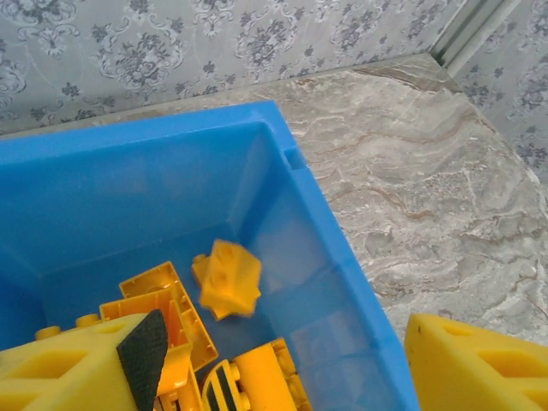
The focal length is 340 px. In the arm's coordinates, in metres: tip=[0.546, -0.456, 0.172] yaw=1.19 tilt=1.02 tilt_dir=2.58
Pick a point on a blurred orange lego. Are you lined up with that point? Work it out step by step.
Blurred orange lego: at (226, 277)
Going straight down, the gripper lands at: (229, 369)
Offset right in the image ≈ -0.006 m
Offset up in the image ≈ 0.052 m
Image right, in the arm's axes = (cos(yaw), sin(yaw)) = (cos(1.19), sin(1.19)) = (0.372, 0.928)
Image up, in the arm's axes = (-sin(yaw), cos(yaw)) = (-0.928, 0.372)
Move = offset right × image right + offset up × image up = -0.006 × (0.372, 0.928) + 0.052 × (-0.928, 0.372) = (-0.050, 0.014) m
Goal = tip + move = (0.546, -0.456) + (-0.050, 0.014) = (0.496, -0.442) m
Length of the move = √((-0.050)² + 0.014²) = 0.052 m
Lined up (within 0.02 m)? 0.052 ≥ 0.02, so no
